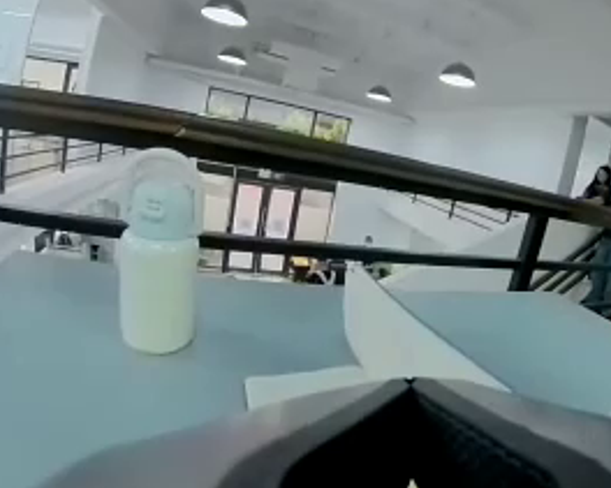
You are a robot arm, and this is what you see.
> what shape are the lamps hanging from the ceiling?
dome shaped
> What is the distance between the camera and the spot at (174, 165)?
Approximately 0.36 m.
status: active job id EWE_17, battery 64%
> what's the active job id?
EWE_17
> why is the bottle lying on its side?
it isn't, it's standing upright
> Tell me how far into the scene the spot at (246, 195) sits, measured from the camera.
Somewhere near 7.23 m.
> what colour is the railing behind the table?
dark brown or black
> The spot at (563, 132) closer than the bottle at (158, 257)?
No
